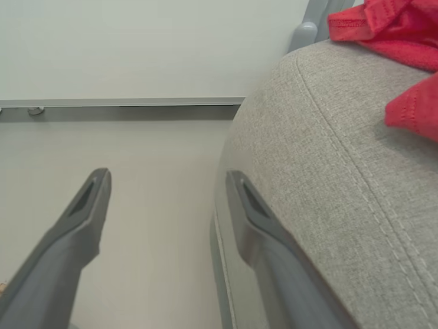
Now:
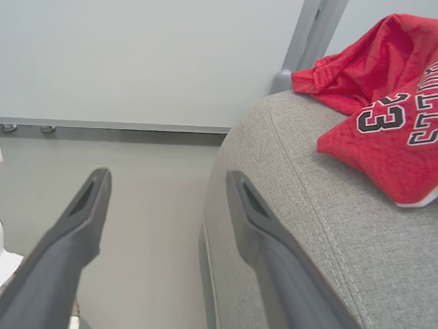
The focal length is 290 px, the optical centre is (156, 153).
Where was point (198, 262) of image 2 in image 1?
[211, 257]
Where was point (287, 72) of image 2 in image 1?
[310, 25]
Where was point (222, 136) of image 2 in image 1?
[235, 107]
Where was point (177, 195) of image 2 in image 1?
[184, 178]
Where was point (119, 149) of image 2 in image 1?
[117, 129]
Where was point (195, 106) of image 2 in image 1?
[201, 73]
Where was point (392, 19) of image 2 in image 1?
out of view
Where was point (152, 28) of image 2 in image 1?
out of view
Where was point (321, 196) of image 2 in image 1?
[397, 197]
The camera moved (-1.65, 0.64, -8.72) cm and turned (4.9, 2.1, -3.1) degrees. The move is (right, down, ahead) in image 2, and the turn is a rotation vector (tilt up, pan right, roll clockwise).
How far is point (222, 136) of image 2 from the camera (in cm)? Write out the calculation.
In image 1: (235, 107)
Lens distortion: small
Corrected for the turn = (235, 107) rotated by (-4.9, -2.1, 3.1) degrees = (225, 136)
Disparity in x = 225 − 222 = 3 px, too small to triangulate
Depth by eye ≈ 81.6 cm
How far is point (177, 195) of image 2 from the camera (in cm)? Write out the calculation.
In image 1: (184, 178)
Lens distortion: small
Corrected for the turn = (184, 178) rotated by (-4.9, -2.1, 3.1) degrees = (171, 204)
Disparity in y = 204 − 195 = 9 px, too small to triangulate
Depth by eye ≈ 65.4 cm
